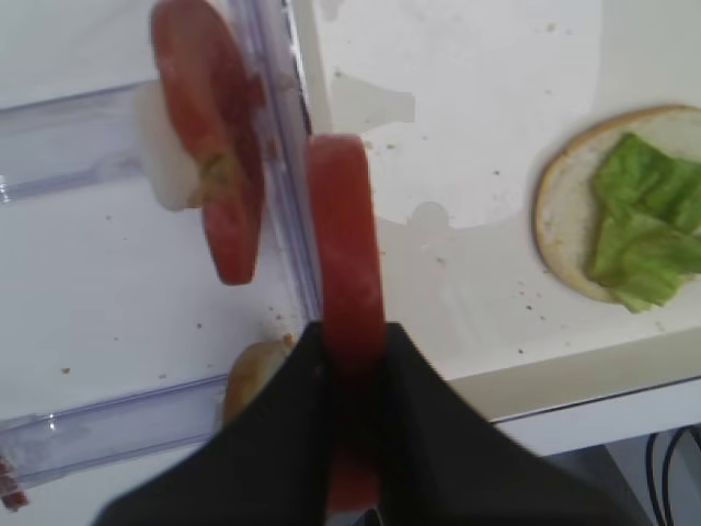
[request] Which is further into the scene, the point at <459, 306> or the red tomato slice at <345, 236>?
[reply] The point at <459, 306> is the farther one.
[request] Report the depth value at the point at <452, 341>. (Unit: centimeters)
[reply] It's 26.3 cm away.
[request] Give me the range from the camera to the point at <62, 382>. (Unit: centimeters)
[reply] About 25.1 cm from the camera.
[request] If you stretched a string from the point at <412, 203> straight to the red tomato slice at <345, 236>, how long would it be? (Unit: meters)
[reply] Estimated: 0.136 m.
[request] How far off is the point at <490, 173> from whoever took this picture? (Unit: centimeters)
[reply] 23.0 cm from the camera.
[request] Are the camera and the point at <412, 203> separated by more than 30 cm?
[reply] no
